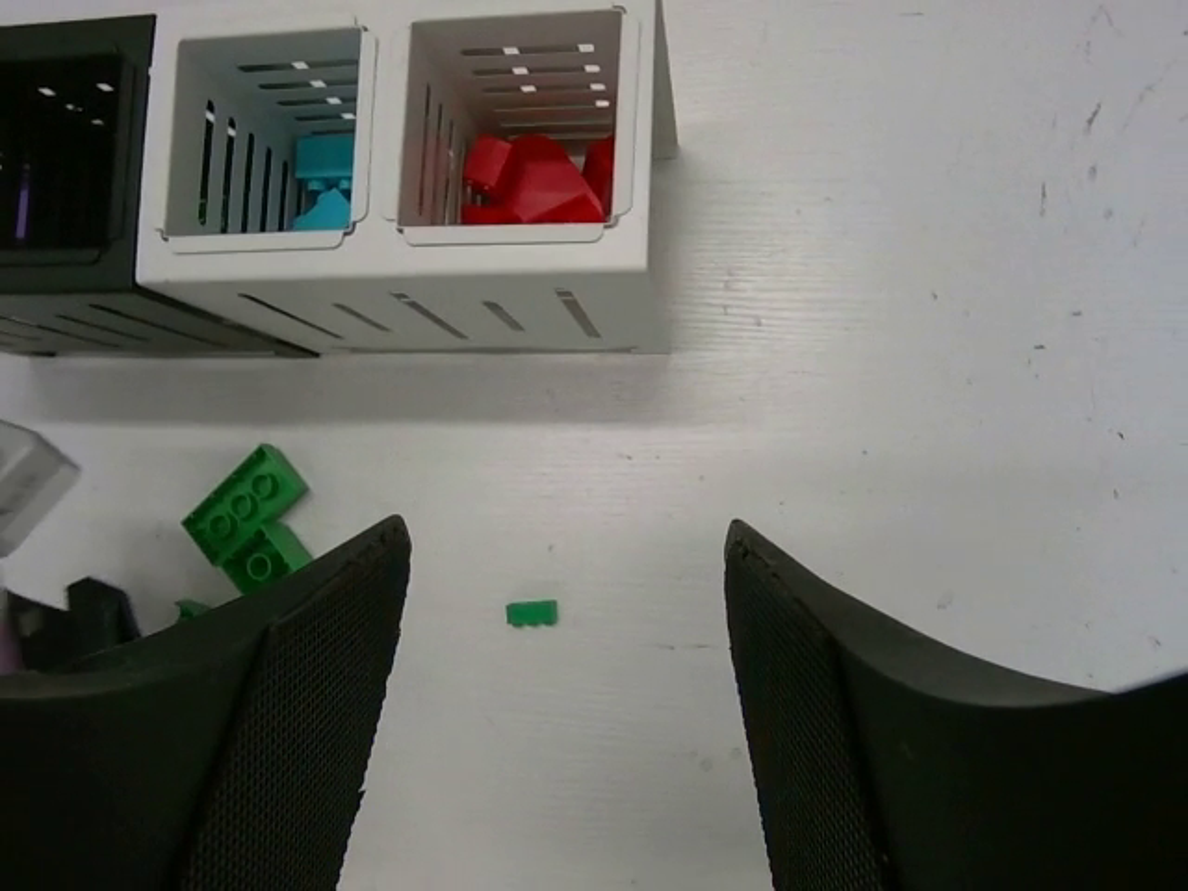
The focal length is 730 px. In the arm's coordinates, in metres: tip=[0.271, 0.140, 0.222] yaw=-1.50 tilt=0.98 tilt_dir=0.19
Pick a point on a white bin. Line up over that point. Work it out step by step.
White bin: pixel (422, 78)
Going straight down, the gripper lands at: (660, 525)
Gap right in the image ≈ -0.075 m
Gap up in the image ≈ 0.162 m
Image right, in the arm's axes = (cos(yaw), sin(yaw)) = (cos(-1.50), sin(-1.50)) = (0.071, -0.997)
Image up, in the arm's axes = (-sin(yaw), cos(yaw)) = (0.997, 0.071)
Move = gap right × image right + gap up × image up = -0.075 × (0.071, -0.997) + 0.162 × (0.997, 0.071) = (0.156, 0.086) m
Target = tip + move = (0.271, 0.140) + (0.156, 0.086) = (0.427, 0.226) m
Distance to move = √(0.156² + 0.086²) = 0.178 m
Lined up before moving (within 0.02 m)? 0.178 ≥ 0.02, so no
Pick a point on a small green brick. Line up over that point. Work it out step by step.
Small green brick: pixel (529, 613)
Going straight down, the gripper lands at: (660, 525)
Gap right in the image ≈ -0.064 m
Gap up in the image ≈ -0.044 m
Image right, in the arm's axes = (cos(yaw), sin(yaw)) = (cos(-1.50), sin(-1.50)) = (0.071, -0.997)
Image up, in the arm's axes = (-sin(yaw), cos(yaw)) = (0.997, 0.071)
Move = gap right × image right + gap up × image up = -0.064 × (0.071, -0.997) + (-0.044) × (0.997, 0.071) = (-0.048, 0.061) m
Target = tip + move = (0.271, 0.140) + (-0.048, 0.061) = (0.223, 0.201) m
Distance to move = √((-0.048)² + 0.061²) = 0.078 m
Lined up before moving (within 0.02 m)? 0.078 ≥ 0.02, so no
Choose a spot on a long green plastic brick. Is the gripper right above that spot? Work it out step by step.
Long green plastic brick: pixel (262, 487)
Going straight down, the gripper lands at: (660, 525)
Gap right in the image ≈ -0.210 m
Gap up in the image ≈ 0.018 m
Image right, in the arm's axes = (cos(yaw), sin(yaw)) = (cos(-1.50), sin(-1.50)) = (0.071, -0.997)
Image up, in the arm's axes = (-sin(yaw), cos(yaw)) = (0.997, 0.071)
Move = gap right × image right + gap up × image up = -0.210 × (0.071, -0.997) + 0.018 × (0.997, 0.071) = (0.003, 0.211) m
Target = tip + move = (0.271, 0.140) + (0.003, 0.211) = (0.274, 0.351) m
Distance to move = √(0.003² + 0.211²) = 0.211 m
Lined up (within 0.02 m)? 0.211 ≥ 0.02, so no
